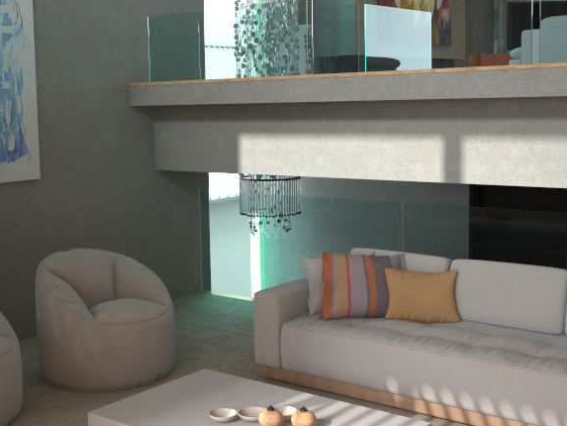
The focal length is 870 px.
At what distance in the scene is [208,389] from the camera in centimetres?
474

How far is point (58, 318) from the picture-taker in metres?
5.43

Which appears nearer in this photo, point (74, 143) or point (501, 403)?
point (501, 403)

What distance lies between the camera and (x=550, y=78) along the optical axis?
5.30 metres

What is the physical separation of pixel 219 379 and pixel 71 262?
1565 mm

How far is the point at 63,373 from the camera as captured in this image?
546cm

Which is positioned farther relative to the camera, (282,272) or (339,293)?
(282,272)

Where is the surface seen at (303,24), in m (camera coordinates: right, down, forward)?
(0.15, -1.41, 6.52)

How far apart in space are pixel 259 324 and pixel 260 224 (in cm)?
218

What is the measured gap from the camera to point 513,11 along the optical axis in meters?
5.59

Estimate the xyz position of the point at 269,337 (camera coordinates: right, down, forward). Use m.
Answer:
(-0.09, 0.79, 5.60)

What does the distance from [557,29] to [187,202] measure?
3.82 m

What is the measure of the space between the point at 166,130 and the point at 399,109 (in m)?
2.28

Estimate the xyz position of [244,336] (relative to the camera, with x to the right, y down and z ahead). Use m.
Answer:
(-0.30, 0.94, 6.73)

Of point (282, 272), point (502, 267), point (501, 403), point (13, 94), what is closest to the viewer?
point (501, 403)

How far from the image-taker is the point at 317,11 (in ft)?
21.1

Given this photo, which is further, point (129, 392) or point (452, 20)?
point (452, 20)

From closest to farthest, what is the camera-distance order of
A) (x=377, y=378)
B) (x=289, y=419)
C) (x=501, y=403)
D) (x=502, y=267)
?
(x=289, y=419) < (x=501, y=403) < (x=377, y=378) < (x=502, y=267)

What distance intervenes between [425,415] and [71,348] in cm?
217

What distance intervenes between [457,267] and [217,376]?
1.73 meters

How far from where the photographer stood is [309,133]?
264 inches

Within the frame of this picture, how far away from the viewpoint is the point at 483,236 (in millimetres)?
6527

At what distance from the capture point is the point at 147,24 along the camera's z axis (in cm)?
752
